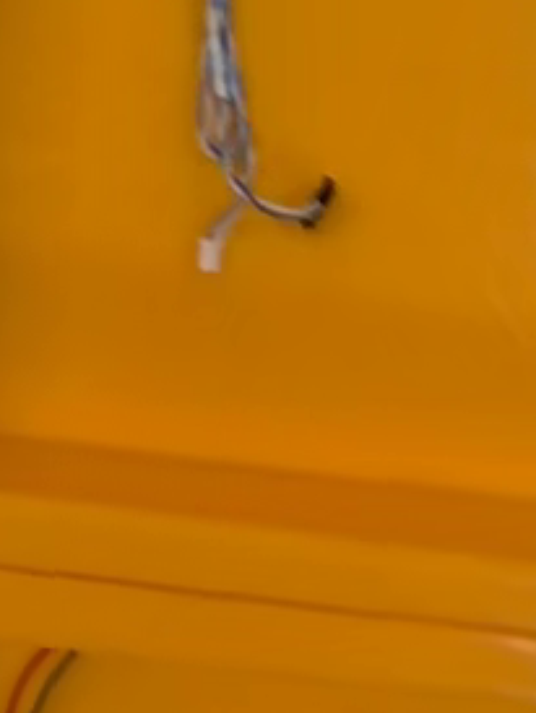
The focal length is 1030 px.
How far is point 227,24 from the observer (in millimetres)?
269

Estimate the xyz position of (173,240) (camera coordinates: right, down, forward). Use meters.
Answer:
(-0.025, -0.030, 0.271)

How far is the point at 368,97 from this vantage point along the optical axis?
0.275 m

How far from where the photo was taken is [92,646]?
20.6cm

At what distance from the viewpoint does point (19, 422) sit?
268 mm

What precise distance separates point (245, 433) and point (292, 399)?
15 mm

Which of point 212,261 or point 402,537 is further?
point 212,261

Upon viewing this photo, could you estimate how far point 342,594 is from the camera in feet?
0.693

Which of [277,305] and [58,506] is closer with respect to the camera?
[58,506]

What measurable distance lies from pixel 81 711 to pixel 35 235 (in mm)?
128

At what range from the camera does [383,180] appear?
276mm

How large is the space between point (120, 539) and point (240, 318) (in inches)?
3.29

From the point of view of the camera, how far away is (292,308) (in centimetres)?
27.4

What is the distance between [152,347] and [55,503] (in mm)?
73

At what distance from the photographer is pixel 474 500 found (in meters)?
0.270

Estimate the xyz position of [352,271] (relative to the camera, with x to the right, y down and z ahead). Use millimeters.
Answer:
(22, -22, 275)

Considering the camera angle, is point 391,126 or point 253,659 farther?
point 391,126

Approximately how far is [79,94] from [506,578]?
0.160 meters

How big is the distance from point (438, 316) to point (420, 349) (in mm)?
10

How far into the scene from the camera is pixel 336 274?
0.275 m

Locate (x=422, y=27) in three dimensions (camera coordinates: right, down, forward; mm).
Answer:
(40, -85, 276)
